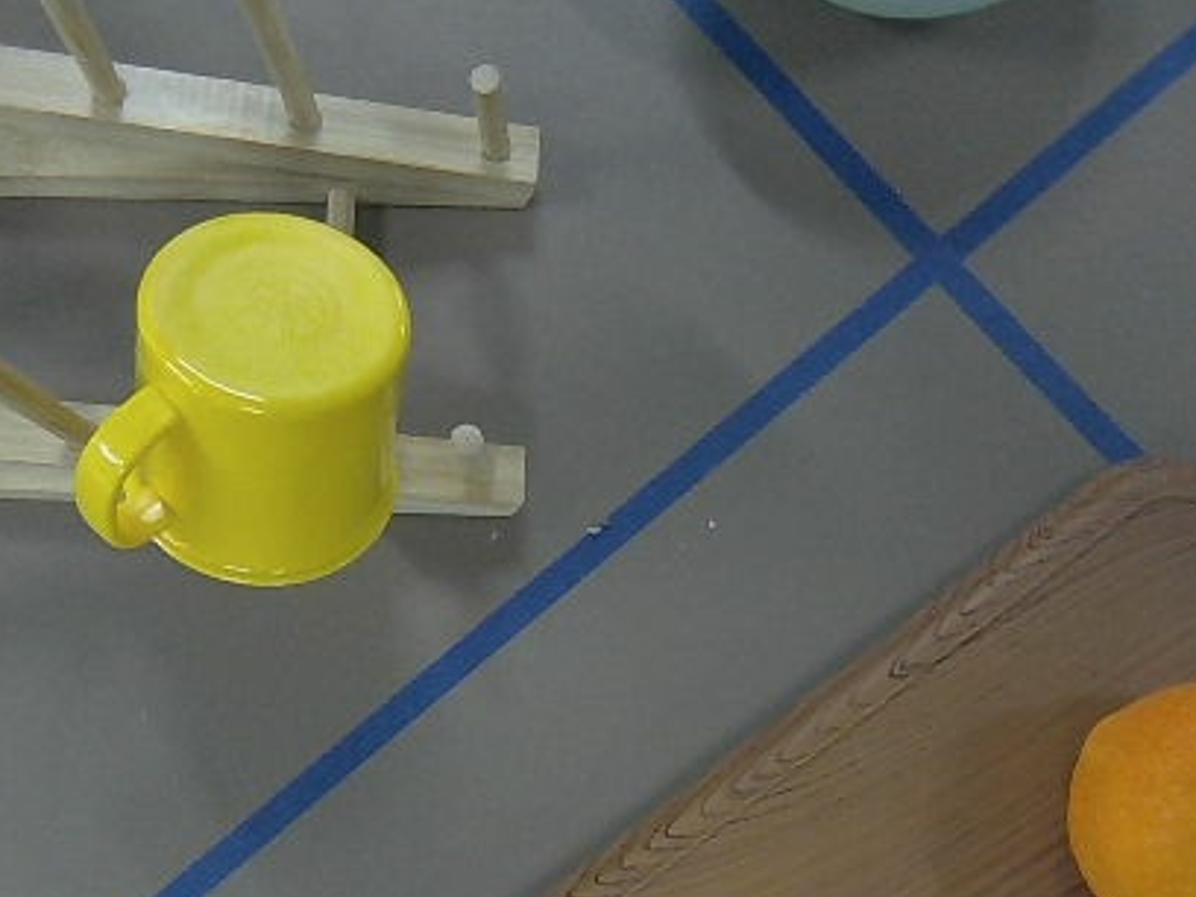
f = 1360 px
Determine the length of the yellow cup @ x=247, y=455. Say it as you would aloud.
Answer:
Nine centimetres.
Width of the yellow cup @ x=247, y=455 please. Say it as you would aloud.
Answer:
Seven centimetres.
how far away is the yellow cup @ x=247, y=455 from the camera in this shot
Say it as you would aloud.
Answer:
Thirty-three centimetres.
